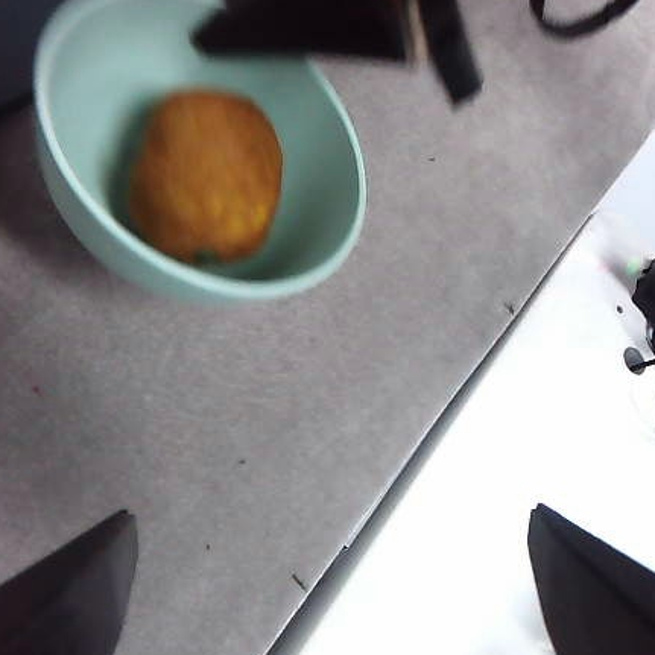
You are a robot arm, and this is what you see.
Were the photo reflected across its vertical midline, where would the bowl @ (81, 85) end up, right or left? Right.
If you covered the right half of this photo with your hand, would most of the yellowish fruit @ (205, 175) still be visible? Yes.
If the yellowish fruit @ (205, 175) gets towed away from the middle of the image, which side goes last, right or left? Right.
